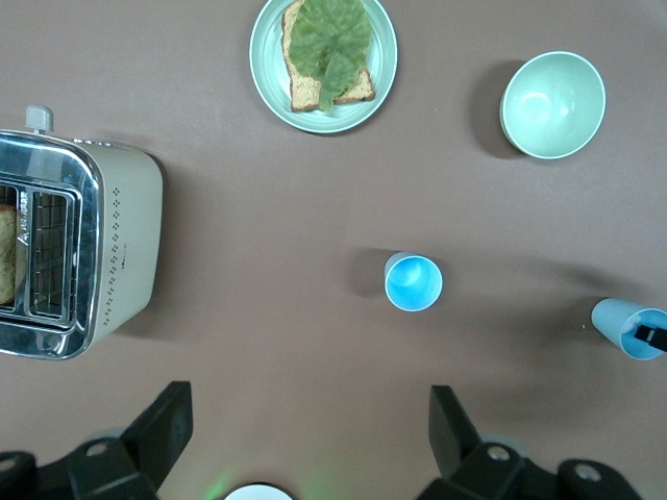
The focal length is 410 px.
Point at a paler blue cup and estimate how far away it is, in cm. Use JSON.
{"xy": [617, 318], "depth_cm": 57.8}
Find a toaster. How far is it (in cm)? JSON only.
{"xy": [81, 200], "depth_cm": 42.7}
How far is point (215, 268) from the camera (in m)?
0.622
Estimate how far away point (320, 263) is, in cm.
62.1
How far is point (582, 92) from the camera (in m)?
0.546
